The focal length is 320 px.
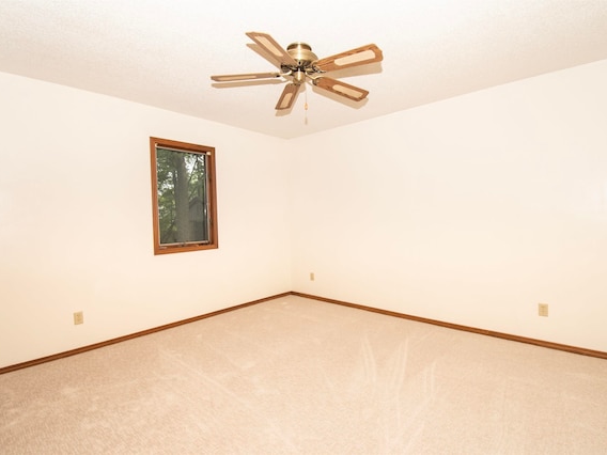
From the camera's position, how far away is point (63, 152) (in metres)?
2.93

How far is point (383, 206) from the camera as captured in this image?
4077 millimetres

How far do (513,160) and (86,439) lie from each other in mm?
3939

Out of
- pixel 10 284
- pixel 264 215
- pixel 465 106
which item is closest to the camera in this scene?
pixel 10 284

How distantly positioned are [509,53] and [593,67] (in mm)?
842

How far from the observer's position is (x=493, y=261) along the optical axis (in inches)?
129

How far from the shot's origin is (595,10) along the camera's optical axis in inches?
79.7

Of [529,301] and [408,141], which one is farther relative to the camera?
[408,141]

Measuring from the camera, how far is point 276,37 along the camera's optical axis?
2225 mm

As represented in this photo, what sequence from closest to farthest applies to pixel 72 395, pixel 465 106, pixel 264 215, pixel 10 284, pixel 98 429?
1. pixel 98 429
2. pixel 72 395
3. pixel 10 284
4. pixel 465 106
5. pixel 264 215

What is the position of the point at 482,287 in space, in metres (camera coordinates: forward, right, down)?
(3.35, 1.85, 0.63)

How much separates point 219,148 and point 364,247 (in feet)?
7.61

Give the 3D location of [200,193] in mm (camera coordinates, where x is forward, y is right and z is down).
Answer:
(4146, -1336, -434)

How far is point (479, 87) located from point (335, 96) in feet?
4.64

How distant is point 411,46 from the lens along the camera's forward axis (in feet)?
7.85

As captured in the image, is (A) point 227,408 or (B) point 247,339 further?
(B) point 247,339

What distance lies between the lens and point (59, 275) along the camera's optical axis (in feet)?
9.59

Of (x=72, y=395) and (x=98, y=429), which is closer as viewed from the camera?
(x=98, y=429)

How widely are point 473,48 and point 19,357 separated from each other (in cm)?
446

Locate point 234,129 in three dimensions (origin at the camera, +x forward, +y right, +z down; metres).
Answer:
(4.40, -0.95, -1.34)

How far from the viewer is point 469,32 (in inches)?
87.9

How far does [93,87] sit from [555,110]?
4.21 meters

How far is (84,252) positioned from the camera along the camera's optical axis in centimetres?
307
